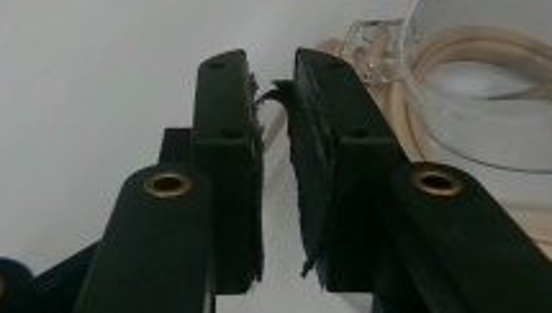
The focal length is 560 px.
Point x=24, y=247 appears at a camera distance of 213 mm.
Point x=57, y=11 appears at a camera distance of 270 mm.
Point x=29, y=83 is at a depth of 247 mm.
Relative to the camera, point x=83, y=178 sits at a depth of 231 mm.
The distance separating point x=57, y=11 and point x=29, y=83 is roughly 46 mm.
The depth of point x=32, y=168 is 229 mm.
From the lens, point x=88, y=142 is about 240 mm away.
The range from the camera to point x=273, y=165 is 254 mm.
